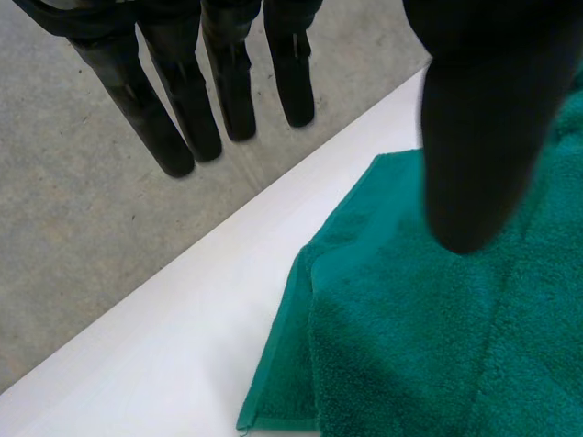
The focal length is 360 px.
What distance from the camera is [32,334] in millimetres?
548

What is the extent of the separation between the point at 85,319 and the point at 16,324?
90mm

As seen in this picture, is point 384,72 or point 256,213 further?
point 384,72

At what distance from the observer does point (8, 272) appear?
1.715 feet

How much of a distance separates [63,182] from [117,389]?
13.07 inches

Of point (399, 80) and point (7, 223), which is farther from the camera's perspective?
point (399, 80)

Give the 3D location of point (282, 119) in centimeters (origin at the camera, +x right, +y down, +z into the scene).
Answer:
(-1.8, -19.1, 69.8)

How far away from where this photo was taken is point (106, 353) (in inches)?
17.95

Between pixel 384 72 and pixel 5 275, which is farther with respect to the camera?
pixel 384 72

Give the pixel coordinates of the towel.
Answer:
(430, 338)

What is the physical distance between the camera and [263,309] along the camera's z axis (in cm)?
36.1

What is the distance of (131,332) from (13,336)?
0.222 metres

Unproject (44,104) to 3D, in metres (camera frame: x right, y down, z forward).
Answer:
(-0.355, -0.165, 0.515)

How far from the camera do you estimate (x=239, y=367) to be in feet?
1.016

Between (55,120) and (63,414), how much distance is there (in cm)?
39.5

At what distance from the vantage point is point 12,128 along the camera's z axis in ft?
1.645

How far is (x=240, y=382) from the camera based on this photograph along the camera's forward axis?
0.295m

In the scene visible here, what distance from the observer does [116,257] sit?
23.23 inches
